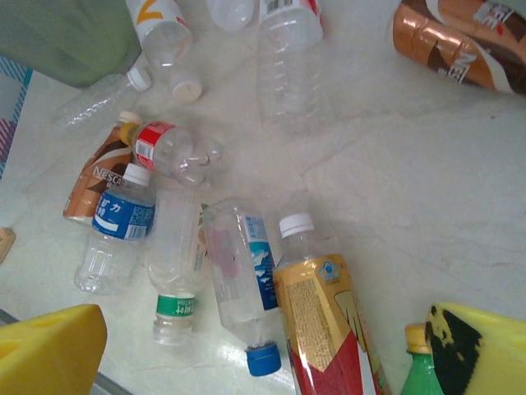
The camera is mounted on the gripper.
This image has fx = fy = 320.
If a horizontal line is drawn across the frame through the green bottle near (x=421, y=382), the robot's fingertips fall above it.
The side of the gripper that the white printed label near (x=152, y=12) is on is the left.
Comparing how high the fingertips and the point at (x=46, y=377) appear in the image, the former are higher.
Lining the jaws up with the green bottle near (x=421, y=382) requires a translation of 0.11m right and 0.14m down.
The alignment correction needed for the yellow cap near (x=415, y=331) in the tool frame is 0.11m right and 0.12m down.
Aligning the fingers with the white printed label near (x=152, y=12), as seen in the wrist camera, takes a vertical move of 0.10m up.
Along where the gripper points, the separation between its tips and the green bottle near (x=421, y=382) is 0.08m.
